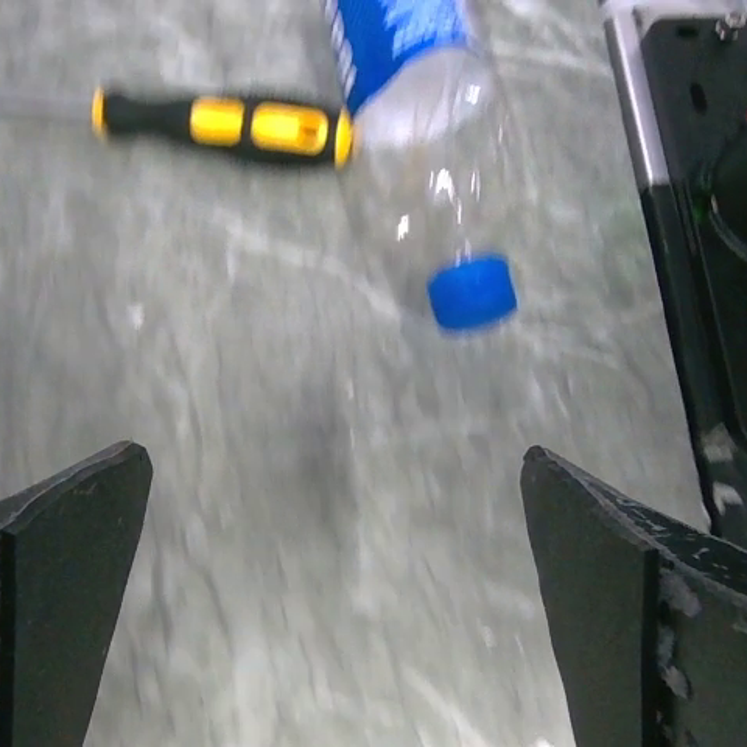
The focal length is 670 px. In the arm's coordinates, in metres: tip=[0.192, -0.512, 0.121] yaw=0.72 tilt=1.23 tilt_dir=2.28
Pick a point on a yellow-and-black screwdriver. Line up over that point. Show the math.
Yellow-and-black screwdriver: at (268, 128)
Where the gripper would land: (338, 519)
Gap right in the picture ≈ -0.028 m
Gap up in the picture ≈ 0.142 m
Picture right, in the arm's axes = (cos(yaw), sin(yaw)) = (cos(0.72), sin(0.72)) = (0.752, 0.659)
Picture up, in the arm's axes = (-sin(yaw), cos(yaw)) = (-0.659, 0.752)
Move = gap right × picture right + gap up × picture up = -0.028 × (0.752, 0.659) + 0.142 × (-0.659, 0.752) = (-0.115, 0.088) m
New position = tip + move = (0.192, -0.512) + (-0.115, 0.088) = (0.077, -0.424) m
Length of the move = √((-0.115)² + 0.088²) = 0.145 m
Lined up already (within 0.02 m)? 0.145 ≥ 0.02, so no
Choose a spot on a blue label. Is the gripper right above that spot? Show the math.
Blue label: at (383, 30)
Where the gripper would land: (338, 519)
Gap right in the picture ≈ 0.014 m
Gap up in the picture ≈ 0.170 m
Picture right, in the arm's axes = (cos(yaw), sin(yaw)) = (cos(0.72), sin(0.72)) = (0.752, 0.659)
Picture up, in the arm's axes = (-sin(yaw), cos(yaw)) = (-0.659, 0.752)
Move = gap right × picture right + gap up × picture up = 0.014 × (0.752, 0.659) + 0.170 × (-0.659, 0.752) = (-0.102, 0.137) m
New position = tip + move = (0.192, -0.512) + (-0.102, 0.137) = (0.090, -0.375) m
Length of the move = √((-0.102)² + 0.137²) = 0.171 m
Lined up (within 0.02 m)? 0.171 ≥ 0.02, so no
